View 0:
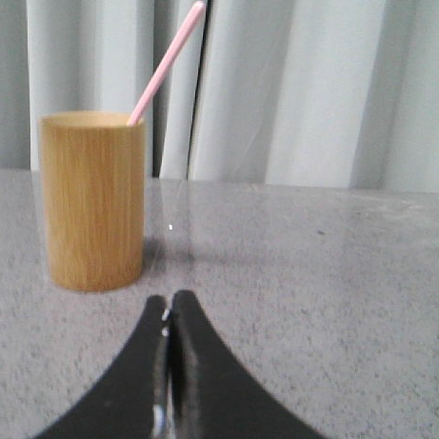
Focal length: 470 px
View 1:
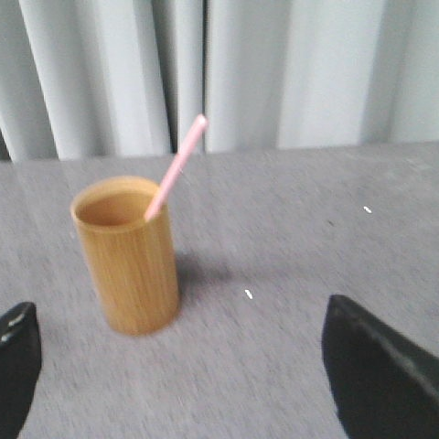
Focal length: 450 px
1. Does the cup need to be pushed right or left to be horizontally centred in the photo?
right
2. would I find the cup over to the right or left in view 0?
left
